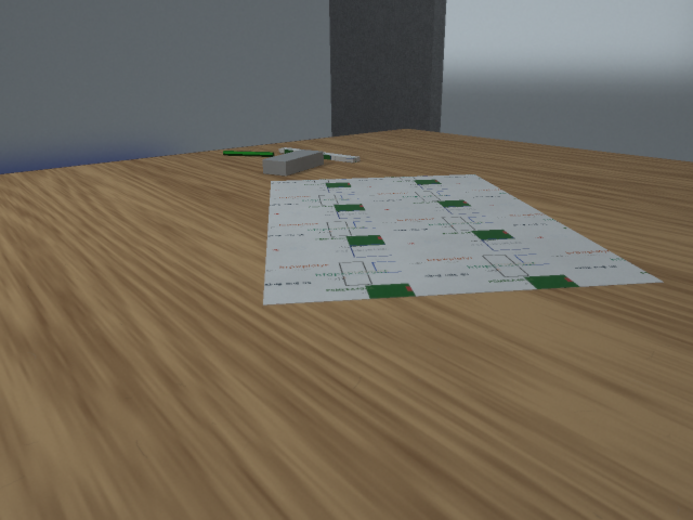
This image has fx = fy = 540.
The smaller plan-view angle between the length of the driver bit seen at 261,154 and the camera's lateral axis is 14 degrees.
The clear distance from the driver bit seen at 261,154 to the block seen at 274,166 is 0.057 m.
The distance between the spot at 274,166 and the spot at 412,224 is 0.227 m.
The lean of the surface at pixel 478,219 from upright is 90 degrees.
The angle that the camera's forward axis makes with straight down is 70 degrees.
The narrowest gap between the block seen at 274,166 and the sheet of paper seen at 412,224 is 0.023 m.
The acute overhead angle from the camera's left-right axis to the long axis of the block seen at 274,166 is 61 degrees.
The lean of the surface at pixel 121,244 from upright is 90 degrees.
